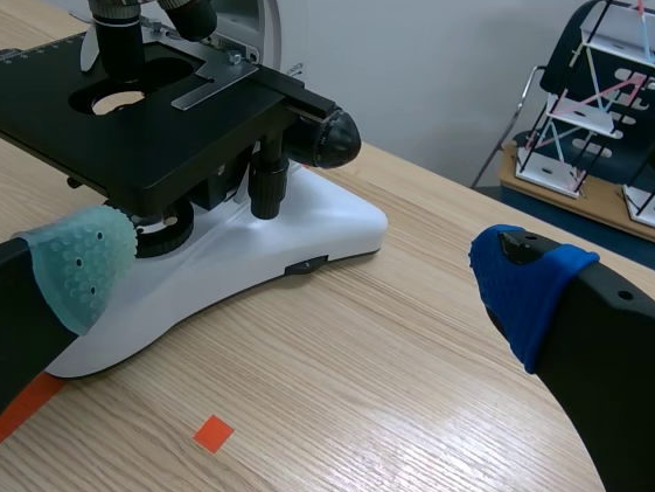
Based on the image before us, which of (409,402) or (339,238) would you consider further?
(339,238)

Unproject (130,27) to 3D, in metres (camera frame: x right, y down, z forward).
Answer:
(-0.103, -0.114, 0.233)

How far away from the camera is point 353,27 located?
118.1 cm

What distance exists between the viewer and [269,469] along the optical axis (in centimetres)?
30.1

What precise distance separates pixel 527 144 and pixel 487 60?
0.993ft

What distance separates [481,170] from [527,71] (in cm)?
32.3

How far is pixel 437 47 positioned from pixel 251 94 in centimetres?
115.2

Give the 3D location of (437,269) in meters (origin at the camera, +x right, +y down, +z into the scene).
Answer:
(0.109, 0.023, 0.453)

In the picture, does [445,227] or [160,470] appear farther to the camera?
[445,227]

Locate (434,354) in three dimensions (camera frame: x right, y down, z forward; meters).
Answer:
(0.090, 0.091, 0.383)

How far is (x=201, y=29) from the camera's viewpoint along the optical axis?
0.247 meters

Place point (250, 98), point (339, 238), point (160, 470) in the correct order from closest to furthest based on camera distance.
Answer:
point (250, 98)
point (160, 470)
point (339, 238)

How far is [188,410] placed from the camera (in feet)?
1.047

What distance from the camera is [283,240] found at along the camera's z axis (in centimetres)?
37.7

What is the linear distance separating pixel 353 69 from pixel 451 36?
0.934 feet

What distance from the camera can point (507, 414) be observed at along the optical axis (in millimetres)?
355

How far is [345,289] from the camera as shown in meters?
0.417

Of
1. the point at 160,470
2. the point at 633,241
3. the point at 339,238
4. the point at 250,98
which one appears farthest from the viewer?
the point at 633,241

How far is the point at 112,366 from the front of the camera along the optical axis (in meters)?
0.332

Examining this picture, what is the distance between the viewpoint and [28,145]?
8.41 inches

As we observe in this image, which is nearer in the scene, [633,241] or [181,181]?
[181,181]

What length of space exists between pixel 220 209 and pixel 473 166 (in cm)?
139.2

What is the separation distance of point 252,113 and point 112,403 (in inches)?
8.59
